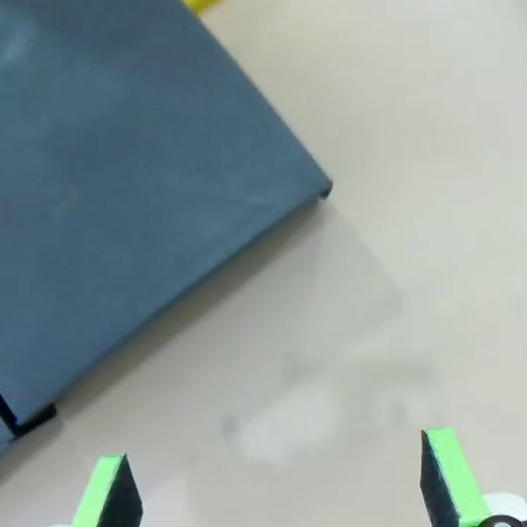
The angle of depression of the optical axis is 72°.
